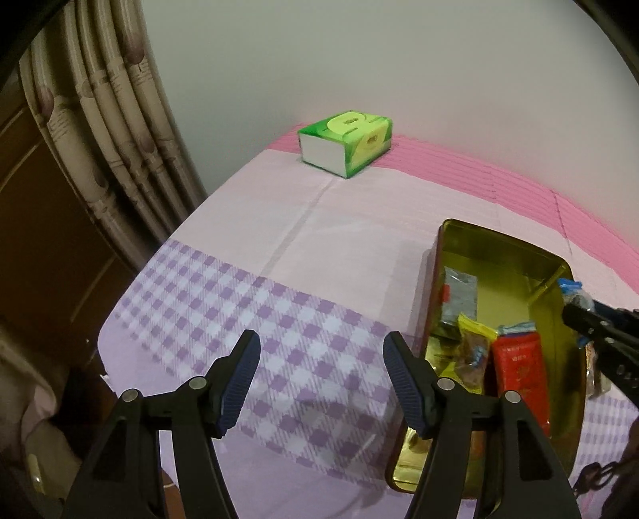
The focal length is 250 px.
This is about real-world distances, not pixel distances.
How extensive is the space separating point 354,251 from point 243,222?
14.7cm

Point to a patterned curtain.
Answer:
(100, 120)

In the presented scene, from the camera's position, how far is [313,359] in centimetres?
19.0

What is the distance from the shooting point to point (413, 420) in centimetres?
6.8

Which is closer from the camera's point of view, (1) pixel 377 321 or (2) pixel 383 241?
(1) pixel 377 321

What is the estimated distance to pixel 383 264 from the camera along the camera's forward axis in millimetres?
242

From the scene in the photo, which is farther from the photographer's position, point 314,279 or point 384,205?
point 384,205

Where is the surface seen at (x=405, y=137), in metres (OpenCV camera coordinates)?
(0.171, -0.264, 0.413)

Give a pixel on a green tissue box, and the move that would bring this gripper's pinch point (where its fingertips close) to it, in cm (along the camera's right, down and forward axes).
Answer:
[346, 142], offset (3.6, -20.6, 16.3)

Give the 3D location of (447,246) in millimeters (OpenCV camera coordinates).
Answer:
(135, -26, 234)

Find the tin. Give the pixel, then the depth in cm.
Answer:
(499, 236), 19.4 cm

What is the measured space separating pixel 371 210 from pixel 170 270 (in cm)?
26.1

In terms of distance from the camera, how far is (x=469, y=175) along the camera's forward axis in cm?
33.0

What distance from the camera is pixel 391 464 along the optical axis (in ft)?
0.341

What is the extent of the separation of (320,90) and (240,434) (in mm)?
574

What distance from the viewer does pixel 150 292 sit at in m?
0.246

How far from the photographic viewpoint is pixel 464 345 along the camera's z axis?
0.152 metres

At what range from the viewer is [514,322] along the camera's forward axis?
183mm

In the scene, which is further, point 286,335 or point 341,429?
point 286,335

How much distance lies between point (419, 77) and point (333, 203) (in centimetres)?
30.5
